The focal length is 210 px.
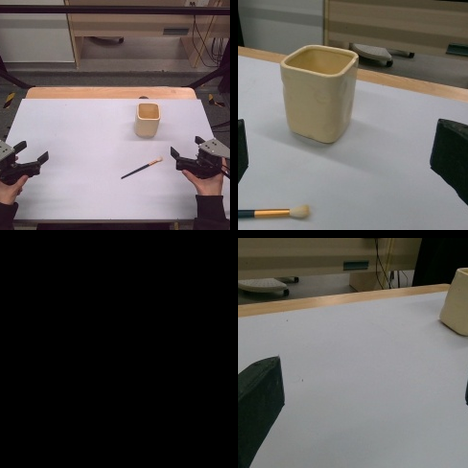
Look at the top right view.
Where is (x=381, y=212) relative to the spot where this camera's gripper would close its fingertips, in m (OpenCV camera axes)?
(0.037, 0.093, 0.106)

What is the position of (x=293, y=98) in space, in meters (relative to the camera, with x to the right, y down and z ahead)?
(-0.073, -0.021, 0.248)

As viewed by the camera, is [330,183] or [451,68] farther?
[451,68]

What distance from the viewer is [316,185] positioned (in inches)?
9.16

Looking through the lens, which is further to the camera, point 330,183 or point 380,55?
point 380,55

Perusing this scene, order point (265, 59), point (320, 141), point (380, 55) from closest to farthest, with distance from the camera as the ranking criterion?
point (320, 141) → point (265, 59) → point (380, 55)

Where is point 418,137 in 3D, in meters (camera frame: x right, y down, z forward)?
(0.092, 0.032, 0.317)

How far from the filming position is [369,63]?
6.436ft

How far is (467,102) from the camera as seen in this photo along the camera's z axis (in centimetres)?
44.5

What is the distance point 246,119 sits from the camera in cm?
30.9

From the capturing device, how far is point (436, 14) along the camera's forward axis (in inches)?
48.48

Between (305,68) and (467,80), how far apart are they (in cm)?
184.6

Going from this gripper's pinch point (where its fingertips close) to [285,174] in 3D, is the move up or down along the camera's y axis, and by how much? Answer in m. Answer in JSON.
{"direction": "down", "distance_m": 0.065}

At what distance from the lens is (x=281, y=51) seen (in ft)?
5.278

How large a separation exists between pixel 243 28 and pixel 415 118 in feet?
5.570

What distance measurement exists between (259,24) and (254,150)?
1573 millimetres

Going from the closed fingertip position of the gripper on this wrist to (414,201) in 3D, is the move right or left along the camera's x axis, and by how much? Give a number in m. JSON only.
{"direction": "right", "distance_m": 0.074}

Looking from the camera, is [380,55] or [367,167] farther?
[380,55]

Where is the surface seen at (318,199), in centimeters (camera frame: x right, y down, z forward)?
(-3.8, 9.1, 22.0)

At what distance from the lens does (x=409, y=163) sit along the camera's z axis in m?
0.276

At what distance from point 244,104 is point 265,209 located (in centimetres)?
20.9

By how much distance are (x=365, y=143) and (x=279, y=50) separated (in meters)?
1.552

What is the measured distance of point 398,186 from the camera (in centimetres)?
24.7

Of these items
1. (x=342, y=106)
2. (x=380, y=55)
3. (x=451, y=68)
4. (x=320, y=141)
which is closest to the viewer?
(x=342, y=106)

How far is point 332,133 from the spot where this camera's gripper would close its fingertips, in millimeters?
158

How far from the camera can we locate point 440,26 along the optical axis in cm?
126.3

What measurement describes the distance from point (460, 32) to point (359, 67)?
822 mm
